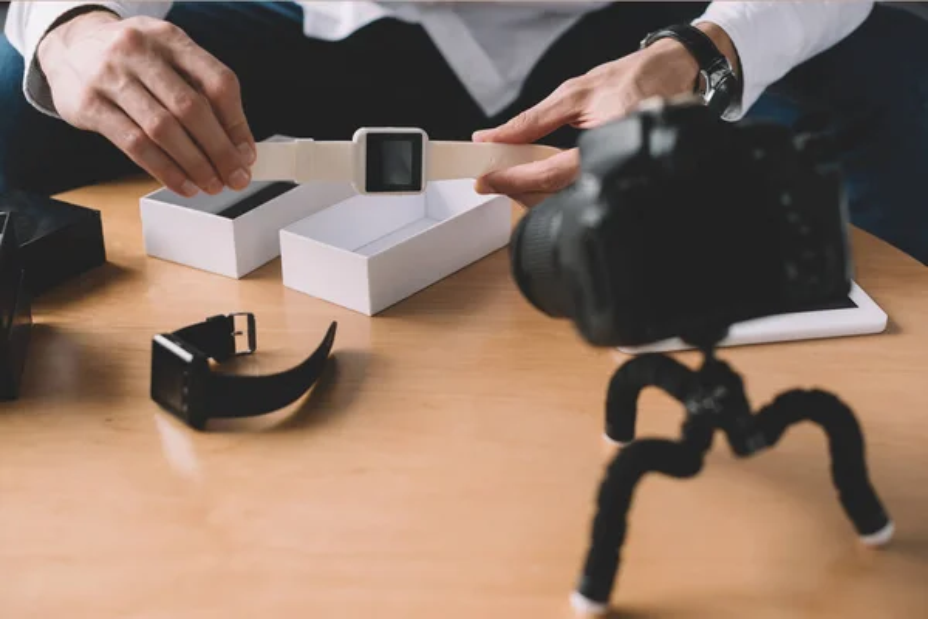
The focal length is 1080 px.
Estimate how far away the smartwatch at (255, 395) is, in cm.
70.9
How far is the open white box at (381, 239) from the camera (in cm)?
89.8
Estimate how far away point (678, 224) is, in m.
0.482
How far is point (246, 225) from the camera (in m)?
0.913
